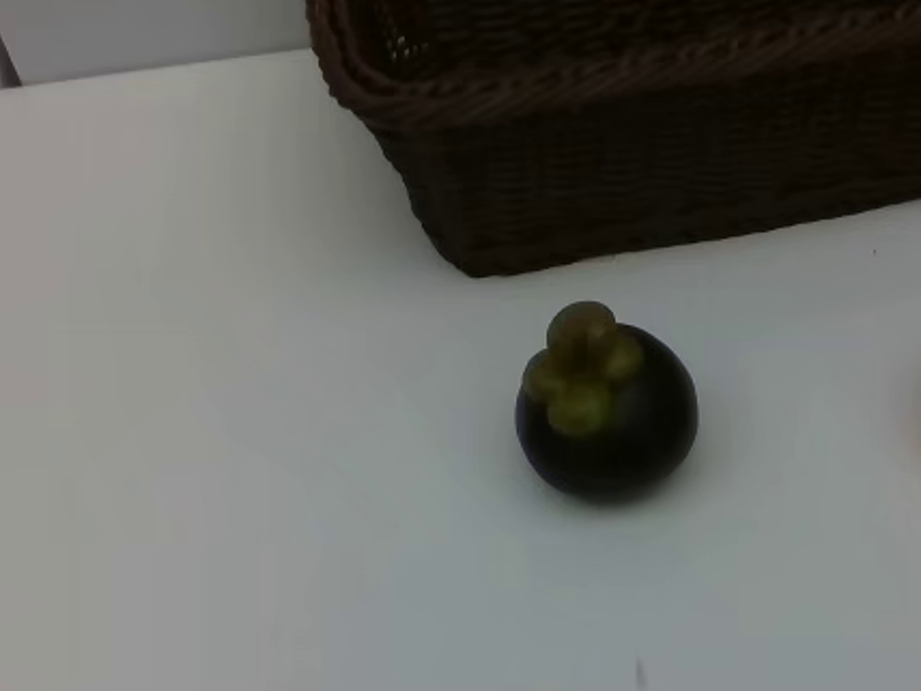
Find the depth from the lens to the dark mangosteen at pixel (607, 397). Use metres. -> 0.40
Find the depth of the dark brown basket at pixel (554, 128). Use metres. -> 0.45
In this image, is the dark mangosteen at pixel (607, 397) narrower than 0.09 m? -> Yep.
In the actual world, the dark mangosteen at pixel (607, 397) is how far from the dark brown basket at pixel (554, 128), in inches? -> 4
